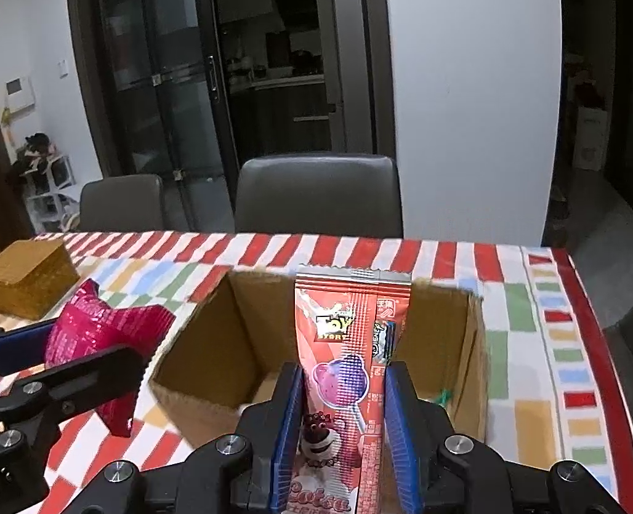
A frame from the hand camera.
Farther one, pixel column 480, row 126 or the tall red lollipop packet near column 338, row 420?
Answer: pixel column 480, row 126
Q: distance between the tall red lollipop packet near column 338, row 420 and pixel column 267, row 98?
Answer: 365 centimeters
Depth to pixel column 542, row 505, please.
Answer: 6 centimeters
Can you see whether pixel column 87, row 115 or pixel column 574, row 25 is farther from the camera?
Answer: pixel column 574, row 25
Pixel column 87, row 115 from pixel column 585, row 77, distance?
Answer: 387 centimeters
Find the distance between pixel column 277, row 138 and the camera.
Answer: 358 centimeters
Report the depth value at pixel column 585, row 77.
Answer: 255 centimeters
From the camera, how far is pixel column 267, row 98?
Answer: 338 centimeters
